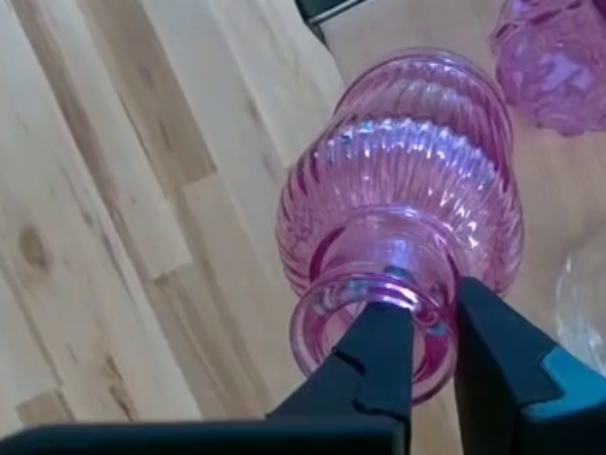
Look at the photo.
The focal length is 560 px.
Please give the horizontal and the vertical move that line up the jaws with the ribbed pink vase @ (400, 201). 0.5 cm to the left and 1.6 cm up, then it's aligned.
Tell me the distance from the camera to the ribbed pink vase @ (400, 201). The depth is 11.6 cm.
